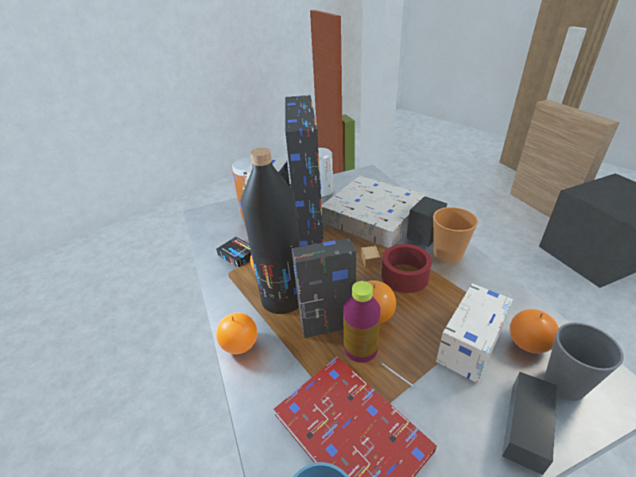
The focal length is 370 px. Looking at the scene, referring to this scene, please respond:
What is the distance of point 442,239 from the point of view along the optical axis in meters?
0.770

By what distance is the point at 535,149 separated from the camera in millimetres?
2468

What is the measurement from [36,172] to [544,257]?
3119 millimetres

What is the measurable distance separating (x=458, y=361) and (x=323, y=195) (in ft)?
1.945

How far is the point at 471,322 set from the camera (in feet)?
1.891

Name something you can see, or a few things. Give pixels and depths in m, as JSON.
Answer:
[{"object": "book", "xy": [353, 426], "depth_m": 0.517}, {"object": "box", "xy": [371, 211], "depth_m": 0.886}, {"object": "block", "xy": [370, 257], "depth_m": 0.790}]

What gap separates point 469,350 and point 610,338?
0.188m

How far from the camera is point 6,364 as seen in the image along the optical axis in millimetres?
1796

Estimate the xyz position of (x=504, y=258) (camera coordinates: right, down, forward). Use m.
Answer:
(1.105, 0.120, 2.210)

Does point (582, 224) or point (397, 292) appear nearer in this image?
point (397, 292)

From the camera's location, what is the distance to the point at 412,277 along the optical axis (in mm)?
710

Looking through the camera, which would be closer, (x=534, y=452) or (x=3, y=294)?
(x=534, y=452)

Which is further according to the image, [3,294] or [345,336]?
[3,294]

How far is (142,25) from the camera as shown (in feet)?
7.665

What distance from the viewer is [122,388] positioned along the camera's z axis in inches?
65.41

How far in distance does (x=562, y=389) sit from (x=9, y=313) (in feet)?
8.431

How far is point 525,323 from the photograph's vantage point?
592mm

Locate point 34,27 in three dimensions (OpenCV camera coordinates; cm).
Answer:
(-153.0, -113.9, 201.3)
